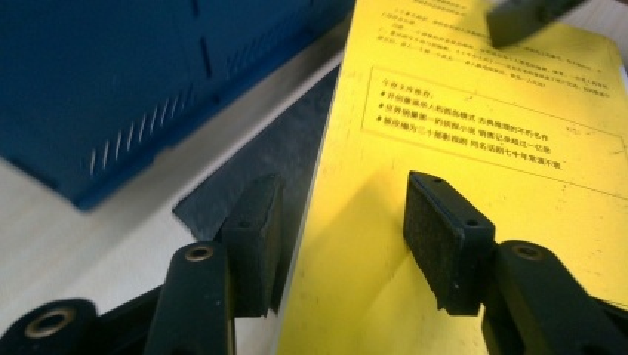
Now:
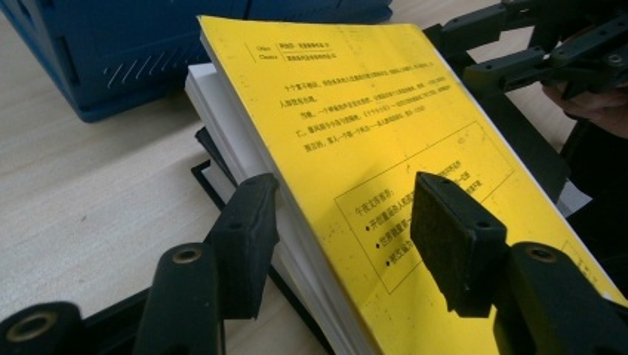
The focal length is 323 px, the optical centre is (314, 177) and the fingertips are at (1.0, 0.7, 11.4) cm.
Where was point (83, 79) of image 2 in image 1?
[60, 180]
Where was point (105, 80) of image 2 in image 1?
[86, 169]
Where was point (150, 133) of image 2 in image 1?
[148, 205]
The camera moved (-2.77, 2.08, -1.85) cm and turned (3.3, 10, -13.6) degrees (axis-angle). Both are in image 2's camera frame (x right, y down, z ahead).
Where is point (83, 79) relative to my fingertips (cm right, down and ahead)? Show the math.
Match in image 1: (60, 180)
Lens distortion: small
With the camera's turn undone = (60, 180) rotated by (-3.3, -10, 13.6) degrees = (-40, 123)
Shift in x = -40 - 83 = -123 px
Pixels from centre = -40 - 314 = -354 px
Depth = (focal length * move right - pixels from centre * move ahead) / shift = (323 * (-2.77) - (-354) * (-1.85)) / (-123) = (-894.71 - 654.9) / (-123) = -1549.61 / (-123) = 12.6 cm
Right of the camera = (x - centre x) * depth / focal length = (83 - 314) * 12.6 / 323 = -9.0 cm
Down from the camera = (y - centre y) * depth / focal length = (79 - 177) * 12.6 / 323 = -3.8 cm
From the fingertips = (right, down, depth) - fingertips = (-9.0, -3.8, 12.6) - (1.0, 0.7, 11.4) = (-10.0, -4.5, 1.2) cm
Would closing now pinch that exact spot? no
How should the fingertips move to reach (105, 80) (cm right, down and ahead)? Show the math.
Match in image 1: (86, 169)
Lens distortion: small
With the camera's turn undone = (86, 169) rotated by (-3.3, -10, 13.6) degrees = (-2, 119)
Shift in x = -2 - 105 = -107 px
Pixels from centre = -2 - 314 = -316 px
Depth = (focal length * move right - pixels from centre * move ahead) / shift = (323 * (-2.77) - (-316) * (-1.85)) / (-107) = (-894.71 - 584.6) / (-107) = -1479.31 / (-107) = 13.8 cm
Right of the camera = (x - centre x) * depth / focal length = (105 - 314) * 13.8 / 323 = -8.9 cm
Down from the camera = (y - centre y) * depth / focal length = (80 - 177) * 13.8 / 323 = -4.1 cm
From the fingertips = (right, down, depth) - fingertips = (-8.9, -4.1, 13.8) - (1.0, 0.7, 11.4) = (-9.9, -4.8, 2.4) cm
Would closing now pinch that exact spot? no
